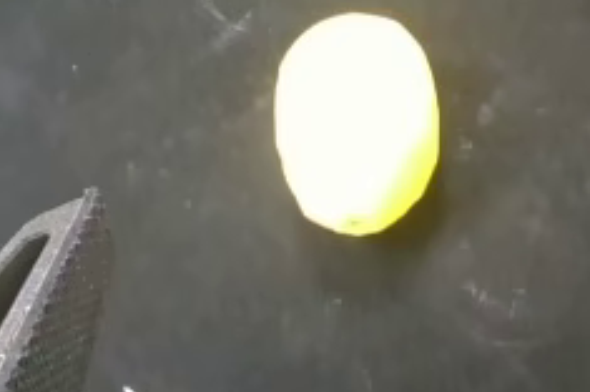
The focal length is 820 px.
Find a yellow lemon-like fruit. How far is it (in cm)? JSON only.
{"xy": [355, 96], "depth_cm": 28.9}
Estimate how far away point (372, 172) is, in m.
0.284
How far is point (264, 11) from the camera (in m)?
0.362
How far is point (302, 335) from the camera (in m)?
0.314
